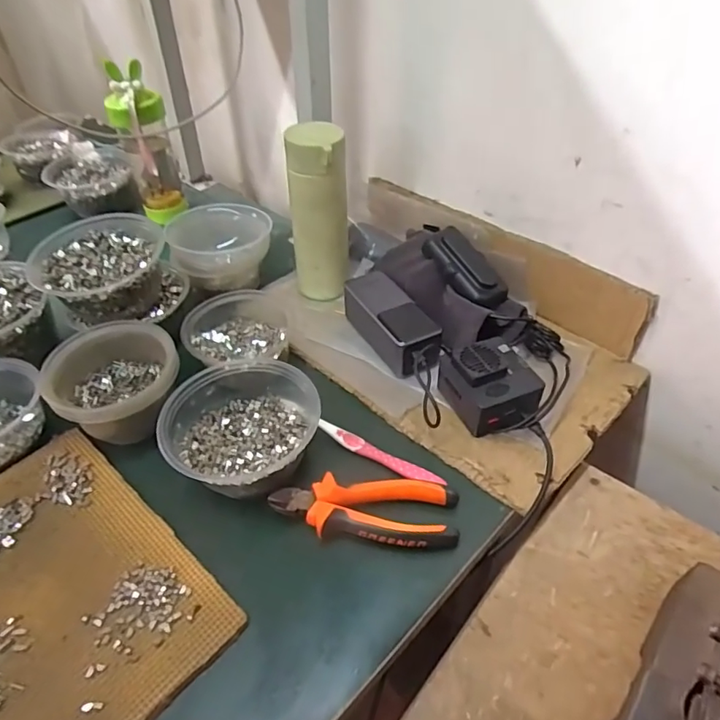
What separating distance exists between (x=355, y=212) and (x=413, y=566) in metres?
0.51

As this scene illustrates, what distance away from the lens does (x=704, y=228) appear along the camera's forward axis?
1.497 ft

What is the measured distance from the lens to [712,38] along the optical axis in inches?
15.21

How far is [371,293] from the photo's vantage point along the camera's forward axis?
0.60 m

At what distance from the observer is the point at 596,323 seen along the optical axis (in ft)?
1.90

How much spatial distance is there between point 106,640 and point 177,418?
17.7 cm

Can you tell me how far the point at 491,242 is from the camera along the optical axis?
2.010 feet

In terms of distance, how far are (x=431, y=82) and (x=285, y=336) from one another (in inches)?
12.71

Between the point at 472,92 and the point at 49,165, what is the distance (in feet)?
2.17

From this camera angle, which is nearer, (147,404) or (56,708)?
(56,708)

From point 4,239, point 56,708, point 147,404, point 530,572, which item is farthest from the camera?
point 4,239

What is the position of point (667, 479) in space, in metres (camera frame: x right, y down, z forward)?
(0.354, 0.138, 0.611)

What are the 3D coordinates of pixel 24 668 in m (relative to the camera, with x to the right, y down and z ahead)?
(-0.231, 0.212, 0.365)

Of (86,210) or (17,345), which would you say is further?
(86,210)

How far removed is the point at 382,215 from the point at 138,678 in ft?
1.89

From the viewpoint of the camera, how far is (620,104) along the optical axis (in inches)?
17.83

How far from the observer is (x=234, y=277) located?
62.8cm

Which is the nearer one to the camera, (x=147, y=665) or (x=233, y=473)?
(x=147, y=665)

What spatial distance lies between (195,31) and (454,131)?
1.662ft

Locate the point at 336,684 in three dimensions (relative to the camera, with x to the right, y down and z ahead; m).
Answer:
(-0.016, 0.217, 0.355)

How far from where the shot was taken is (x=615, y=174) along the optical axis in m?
0.49

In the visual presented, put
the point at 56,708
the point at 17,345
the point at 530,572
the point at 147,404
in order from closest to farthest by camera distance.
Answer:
the point at 56,708
the point at 530,572
the point at 147,404
the point at 17,345

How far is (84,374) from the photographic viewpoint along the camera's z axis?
51.7cm
